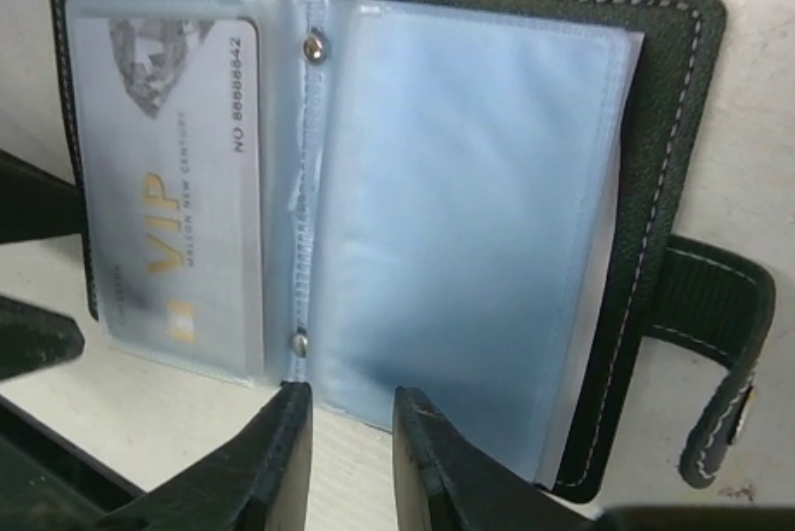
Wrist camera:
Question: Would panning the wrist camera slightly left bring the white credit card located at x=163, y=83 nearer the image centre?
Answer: yes

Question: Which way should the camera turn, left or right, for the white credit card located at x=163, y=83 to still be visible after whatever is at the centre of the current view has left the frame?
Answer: left

